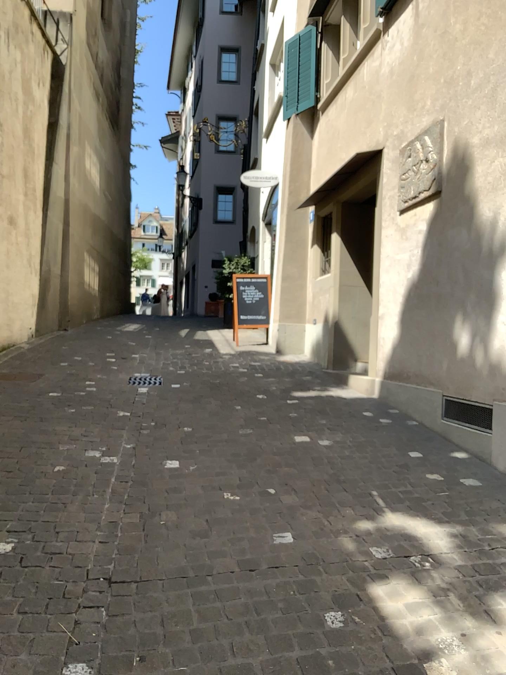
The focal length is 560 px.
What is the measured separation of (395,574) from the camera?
2.39 metres

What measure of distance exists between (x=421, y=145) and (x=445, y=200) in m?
0.68

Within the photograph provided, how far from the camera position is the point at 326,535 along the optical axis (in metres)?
2.73

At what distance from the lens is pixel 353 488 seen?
332 cm

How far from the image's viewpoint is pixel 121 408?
4871 mm

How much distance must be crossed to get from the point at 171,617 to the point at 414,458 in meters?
2.23

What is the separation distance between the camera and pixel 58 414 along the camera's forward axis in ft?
15.0

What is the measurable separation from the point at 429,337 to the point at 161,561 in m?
3.06

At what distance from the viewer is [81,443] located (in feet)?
12.9

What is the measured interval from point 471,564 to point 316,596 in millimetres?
769

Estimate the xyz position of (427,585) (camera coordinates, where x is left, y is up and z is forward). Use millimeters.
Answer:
(-708, -1022, 2314)

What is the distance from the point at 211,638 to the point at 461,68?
13.8 feet

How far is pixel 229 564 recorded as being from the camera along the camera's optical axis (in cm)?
244

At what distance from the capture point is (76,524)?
274cm

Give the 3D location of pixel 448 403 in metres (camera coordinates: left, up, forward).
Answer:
(-1.50, -0.53, 4.38)

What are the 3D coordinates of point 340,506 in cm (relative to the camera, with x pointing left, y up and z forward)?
(-47, -93, 306)

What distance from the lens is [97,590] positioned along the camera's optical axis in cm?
222

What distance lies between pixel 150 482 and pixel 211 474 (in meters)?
0.38

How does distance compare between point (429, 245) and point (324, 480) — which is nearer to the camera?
point (324, 480)
